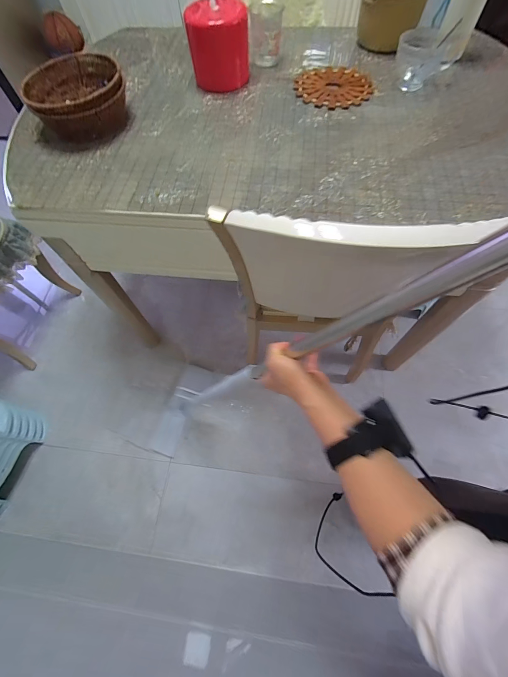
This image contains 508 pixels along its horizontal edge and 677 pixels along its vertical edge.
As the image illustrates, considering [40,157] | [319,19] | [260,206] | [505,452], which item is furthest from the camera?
[505,452]

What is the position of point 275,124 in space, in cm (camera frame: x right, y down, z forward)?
(5.2, -50.7, 69.3)

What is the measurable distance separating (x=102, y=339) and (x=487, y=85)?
1.729 m

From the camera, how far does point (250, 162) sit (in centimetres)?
63.5

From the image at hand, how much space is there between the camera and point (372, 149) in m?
0.633

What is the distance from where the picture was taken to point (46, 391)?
1359mm

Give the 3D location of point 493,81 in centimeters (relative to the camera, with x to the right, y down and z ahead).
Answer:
(60.4, -64.8, 73.8)

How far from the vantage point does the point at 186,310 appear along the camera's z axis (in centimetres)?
138.0

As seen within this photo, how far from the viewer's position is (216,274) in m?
0.756

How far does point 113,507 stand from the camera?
3.447 feet

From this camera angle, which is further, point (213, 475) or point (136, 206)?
point (213, 475)

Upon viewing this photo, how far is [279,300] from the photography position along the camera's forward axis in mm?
714

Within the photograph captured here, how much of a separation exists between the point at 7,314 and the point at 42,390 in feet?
1.231

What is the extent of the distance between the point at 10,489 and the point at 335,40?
1922 mm

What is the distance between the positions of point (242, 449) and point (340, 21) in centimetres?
153.3

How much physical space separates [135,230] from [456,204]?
648 mm

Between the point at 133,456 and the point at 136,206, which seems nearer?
the point at 136,206

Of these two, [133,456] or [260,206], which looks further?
[133,456]

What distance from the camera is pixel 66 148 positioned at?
0.686 meters

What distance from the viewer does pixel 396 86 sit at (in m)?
0.753

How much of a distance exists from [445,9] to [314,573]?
1.627 m

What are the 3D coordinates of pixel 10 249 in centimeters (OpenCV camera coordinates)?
(-91.0, -33.1, 109.4)

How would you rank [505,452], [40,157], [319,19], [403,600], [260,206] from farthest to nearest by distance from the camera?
1. [505,452]
2. [319,19]
3. [40,157]
4. [260,206]
5. [403,600]
